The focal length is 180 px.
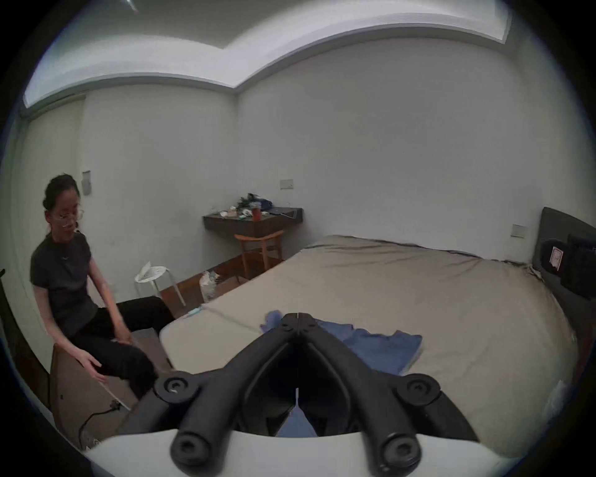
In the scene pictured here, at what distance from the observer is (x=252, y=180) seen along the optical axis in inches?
77.97

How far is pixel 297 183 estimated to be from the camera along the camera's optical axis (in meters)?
1.656

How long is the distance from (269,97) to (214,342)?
215.5cm

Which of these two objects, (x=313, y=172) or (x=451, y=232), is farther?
(x=313, y=172)

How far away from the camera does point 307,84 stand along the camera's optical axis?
1248 mm

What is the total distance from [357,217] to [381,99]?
101.4cm

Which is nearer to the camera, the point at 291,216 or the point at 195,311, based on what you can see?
the point at 195,311

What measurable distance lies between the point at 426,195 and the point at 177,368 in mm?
1661

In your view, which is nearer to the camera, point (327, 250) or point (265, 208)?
point (327, 250)

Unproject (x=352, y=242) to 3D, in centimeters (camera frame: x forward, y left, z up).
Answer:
(138.6, -43.6, -2.3)

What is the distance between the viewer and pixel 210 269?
74.84 inches

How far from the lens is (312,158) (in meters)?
1.490

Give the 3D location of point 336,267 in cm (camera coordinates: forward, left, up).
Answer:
(100.1, -22.3, -16.6)

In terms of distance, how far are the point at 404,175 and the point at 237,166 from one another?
1.831 m

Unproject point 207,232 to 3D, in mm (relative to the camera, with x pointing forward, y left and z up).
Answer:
(1834, 1031, 77)

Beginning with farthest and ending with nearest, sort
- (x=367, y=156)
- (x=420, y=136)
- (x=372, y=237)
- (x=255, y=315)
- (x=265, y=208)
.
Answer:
(x=265, y=208)
(x=372, y=237)
(x=367, y=156)
(x=420, y=136)
(x=255, y=315)

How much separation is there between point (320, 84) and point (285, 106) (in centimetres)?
42.1

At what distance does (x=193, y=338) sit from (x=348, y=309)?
2.012ft

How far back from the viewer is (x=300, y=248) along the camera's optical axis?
187.6cm

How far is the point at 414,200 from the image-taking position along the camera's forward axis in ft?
3.666

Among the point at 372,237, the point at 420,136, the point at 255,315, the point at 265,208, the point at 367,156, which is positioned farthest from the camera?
the point at 265,208

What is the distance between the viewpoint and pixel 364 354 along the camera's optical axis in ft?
1.438

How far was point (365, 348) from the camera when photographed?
0.459 meters
